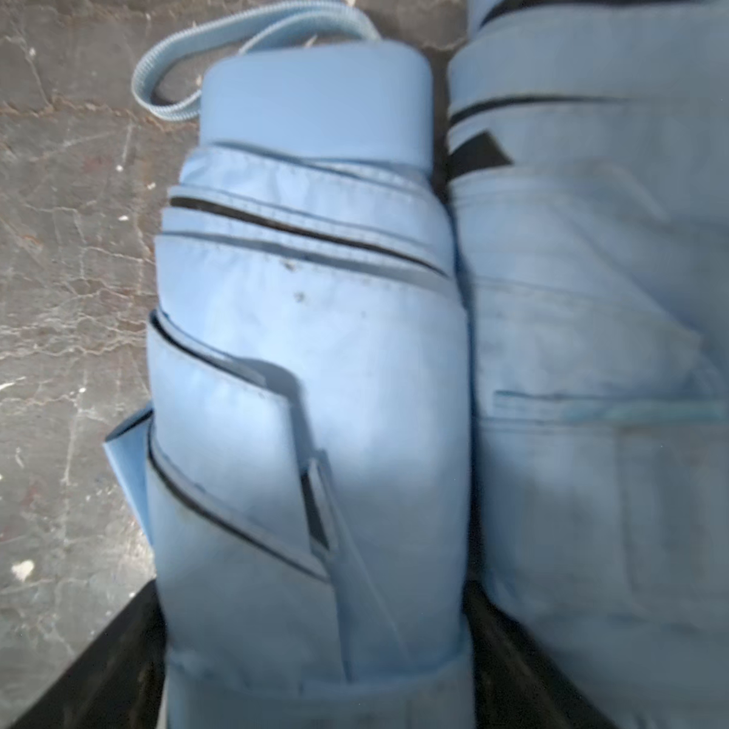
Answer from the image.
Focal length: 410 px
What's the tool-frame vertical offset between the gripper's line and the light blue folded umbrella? 54 millimeters up
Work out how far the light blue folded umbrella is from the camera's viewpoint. ~71 millimeters
